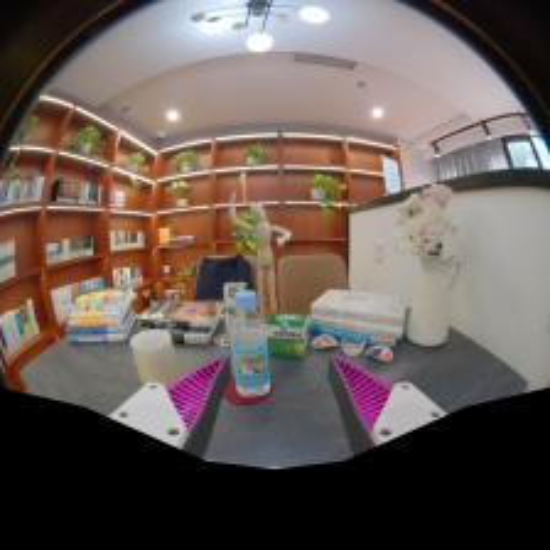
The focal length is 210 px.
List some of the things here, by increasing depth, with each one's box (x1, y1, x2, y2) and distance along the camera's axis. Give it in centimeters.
- clear plastic water bottle: [228, 290, 270, 398], 26.5 cm
- white cup: [130, 329, 182, 385], 28.5 cm
- red round coaster: [223, 376, 273, 405], 30.8 cm
- pink white flower bouquet: [393, 184, 457, 258], 35.4 cm
- white flower vase: [405, 258, 459, 346], 38.6 cm
- green tissue box: [265, 312, 309, 358], 42.0 cm
- book: [309, 314, 405, 339], 42.3 cm
- book: [309, 290, 405, 327], 47.2 cm
- wooden mannequin figure: [228, 194, 292, 317], 50.7 cm
- book: [309, 322, 395, 346], 51.7 cm
- beige chair: [277, 253, 349, 314], 112.5 cm
- green potted plant: [169, 150, 199, 172], 209.7 cm
- green potted plant: [243, 142, 268, 167], 213.7 cm
- green potted plant: [167, 179, 189, 206], 218.5 cm
- green potted plant: [309, 174, 346, 219], 219.3 cm
- wooden bookshelf: [0, 96, 400, 390], 227.7 cm
- green potted plant: [231, 211, 258, 255], 228.0 cm
- green potted plant: [174, 260, 196, 297], 241.0 cm

